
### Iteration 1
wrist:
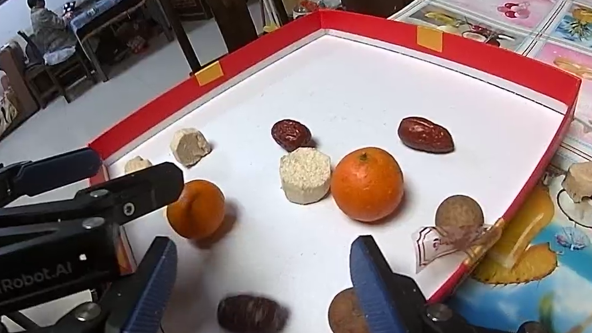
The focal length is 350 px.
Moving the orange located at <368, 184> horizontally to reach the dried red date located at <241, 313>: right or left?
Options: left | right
left
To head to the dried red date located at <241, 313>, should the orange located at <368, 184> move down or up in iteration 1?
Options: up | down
down

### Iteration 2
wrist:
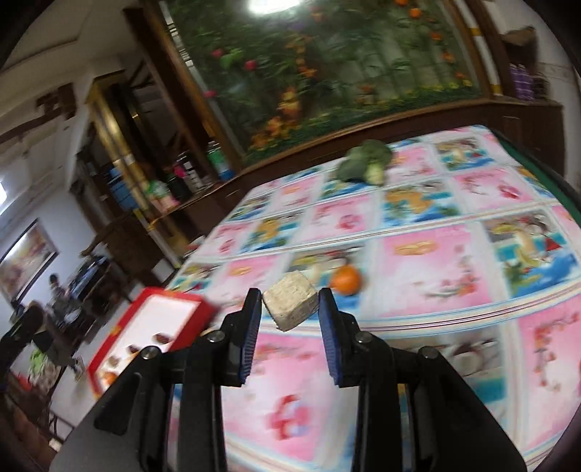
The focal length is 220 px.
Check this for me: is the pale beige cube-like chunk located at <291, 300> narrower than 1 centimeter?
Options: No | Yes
No
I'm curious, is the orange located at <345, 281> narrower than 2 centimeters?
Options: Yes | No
No

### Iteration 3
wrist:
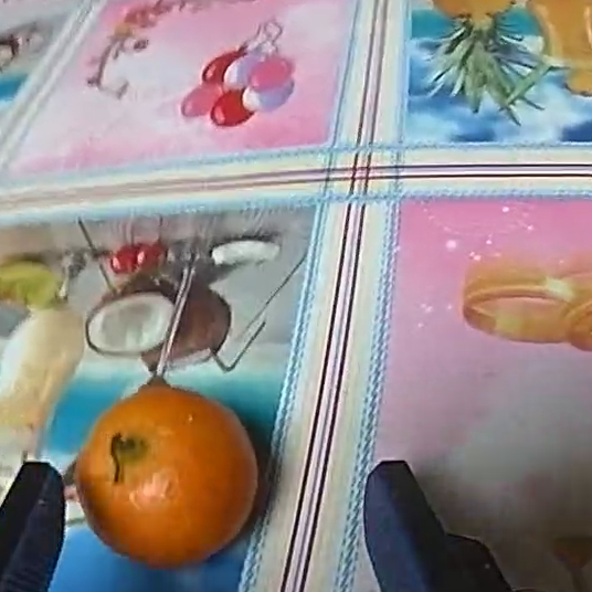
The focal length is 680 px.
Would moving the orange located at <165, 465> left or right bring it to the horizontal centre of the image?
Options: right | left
right
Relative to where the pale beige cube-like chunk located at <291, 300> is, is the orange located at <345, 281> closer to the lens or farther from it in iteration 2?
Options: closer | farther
farther
